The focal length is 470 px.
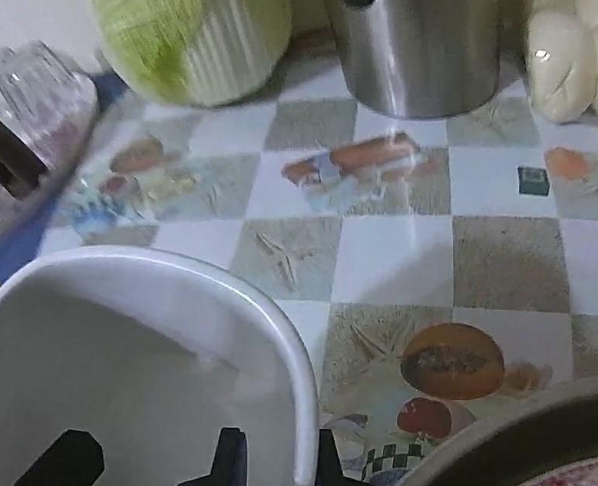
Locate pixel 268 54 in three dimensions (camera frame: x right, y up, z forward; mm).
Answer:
(-22, 151, 355)

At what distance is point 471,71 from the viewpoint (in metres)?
0.31

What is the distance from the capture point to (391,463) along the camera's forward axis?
0.20 meters

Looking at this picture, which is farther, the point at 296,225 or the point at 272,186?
the point at 272,186

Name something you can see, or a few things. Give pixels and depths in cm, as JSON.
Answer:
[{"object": "white bowl", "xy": [121, 391], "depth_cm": 16.3}, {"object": "checked table", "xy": [530, 268], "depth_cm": 24.3}]

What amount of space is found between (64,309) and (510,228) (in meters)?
0.24

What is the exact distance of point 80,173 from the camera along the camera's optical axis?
0.40 metres

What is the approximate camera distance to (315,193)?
0.31 metres

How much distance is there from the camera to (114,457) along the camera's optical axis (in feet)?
0.51

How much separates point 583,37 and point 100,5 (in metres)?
0.33

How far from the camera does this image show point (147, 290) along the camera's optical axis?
0.463 ft

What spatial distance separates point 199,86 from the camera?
352mm

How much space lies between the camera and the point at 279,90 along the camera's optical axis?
39.3 centimetres

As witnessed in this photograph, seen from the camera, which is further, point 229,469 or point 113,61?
point 113,61

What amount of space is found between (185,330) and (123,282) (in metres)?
0.03

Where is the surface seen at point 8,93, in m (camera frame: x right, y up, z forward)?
(-0.293, 0.167, 0.404)

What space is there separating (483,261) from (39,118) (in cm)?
45.7

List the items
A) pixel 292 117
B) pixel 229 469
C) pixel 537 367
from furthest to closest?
1. pixel 292 117
2. pixel 537 367
3. pixel 229 469
